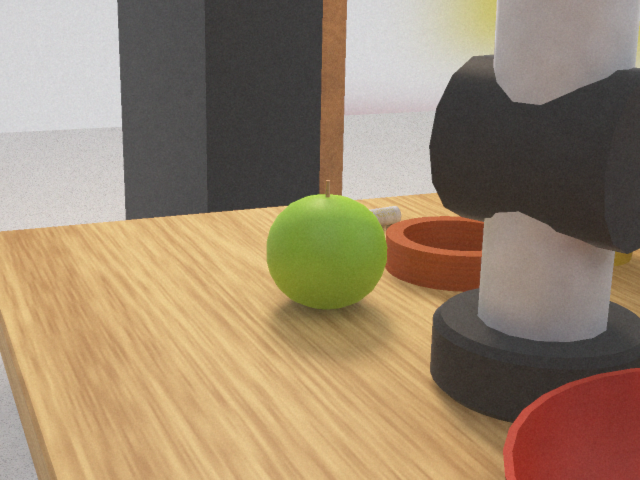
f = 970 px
In this picture, how far from the camera is the point at (314,25)? No need to be exact. Spell it out.

One hundred fifty-three centimetres

Can you tell if the point at (456,289) is more than 30 centimetres away from the camera? True or false?

True

Which sits closer to the camera, the point at (293,128) or the point at (619,383), in this frame?

The point at (619,383)

